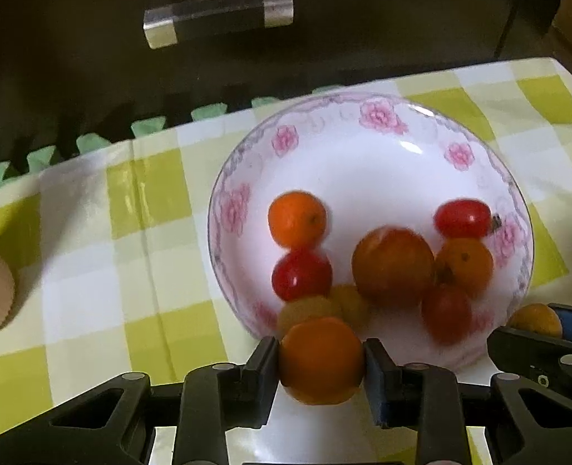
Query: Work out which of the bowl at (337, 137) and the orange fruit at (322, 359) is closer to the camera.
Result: the orange fruit
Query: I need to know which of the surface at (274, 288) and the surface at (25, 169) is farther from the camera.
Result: the surface at (25, 169)
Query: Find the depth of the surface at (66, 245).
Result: 253 mm
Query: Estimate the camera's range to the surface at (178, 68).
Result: 270 mm
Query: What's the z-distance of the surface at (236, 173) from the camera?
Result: 240 mm
